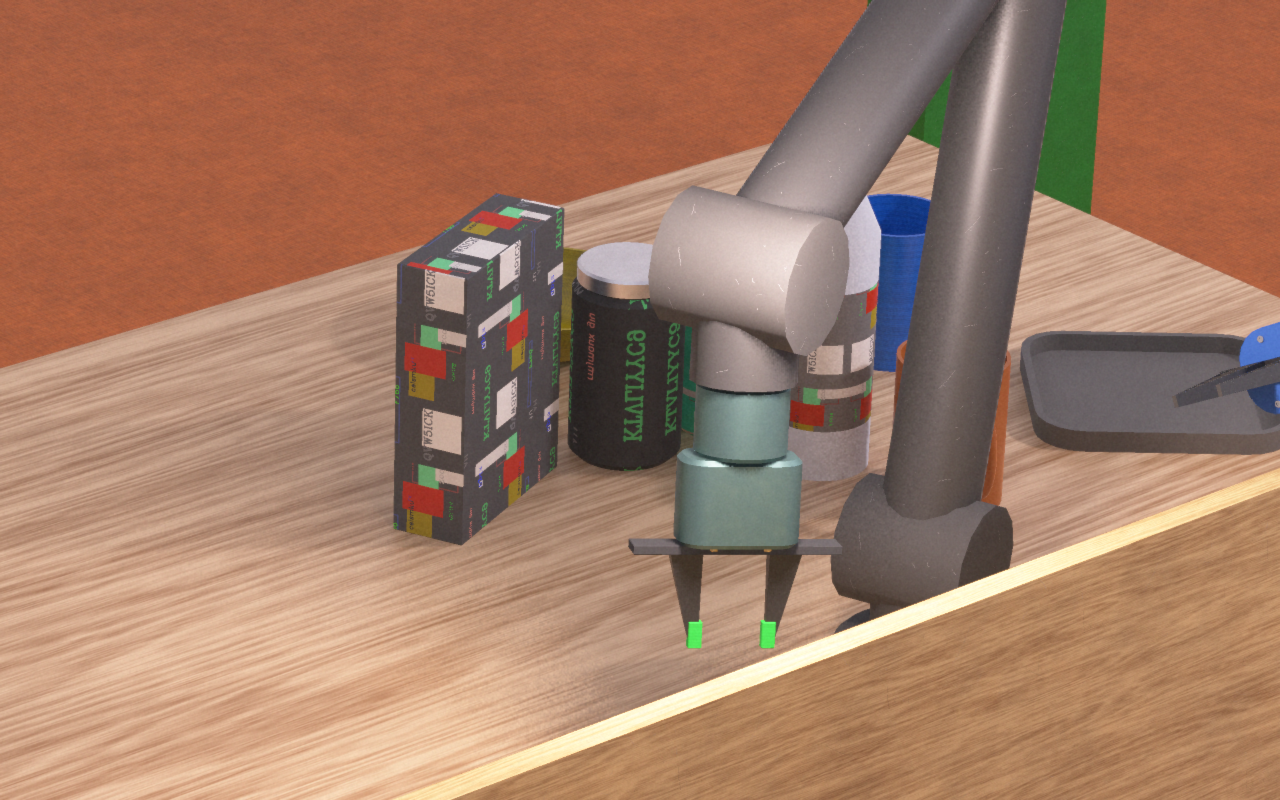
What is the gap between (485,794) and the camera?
293.7 cm

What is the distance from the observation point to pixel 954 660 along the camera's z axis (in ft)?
10.415

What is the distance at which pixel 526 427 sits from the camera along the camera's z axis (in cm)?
374.3

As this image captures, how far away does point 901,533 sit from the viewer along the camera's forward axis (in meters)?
3.433

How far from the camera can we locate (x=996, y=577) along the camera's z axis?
3200mm

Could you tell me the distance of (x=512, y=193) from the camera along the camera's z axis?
599.2 centimetres

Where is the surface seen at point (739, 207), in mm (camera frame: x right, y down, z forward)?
(61, -119, 3156)

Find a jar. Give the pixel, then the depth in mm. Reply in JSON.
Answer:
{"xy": [622, 364], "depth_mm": 3765}

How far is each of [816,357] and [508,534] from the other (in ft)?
0.869

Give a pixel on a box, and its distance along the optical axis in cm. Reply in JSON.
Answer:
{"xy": [477, 367], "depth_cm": 364.3}

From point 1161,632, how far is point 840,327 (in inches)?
20.78

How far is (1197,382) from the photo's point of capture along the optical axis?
13.058 feet

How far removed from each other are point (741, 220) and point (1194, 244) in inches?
111.56

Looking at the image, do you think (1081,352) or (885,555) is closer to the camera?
(885,555)

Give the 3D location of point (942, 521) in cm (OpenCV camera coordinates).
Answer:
(20.2, 8.1, 342.8)

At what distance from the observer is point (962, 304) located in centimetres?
340.1

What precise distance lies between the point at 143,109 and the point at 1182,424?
2531 millimetres

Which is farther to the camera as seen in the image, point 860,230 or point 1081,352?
point 1081,352
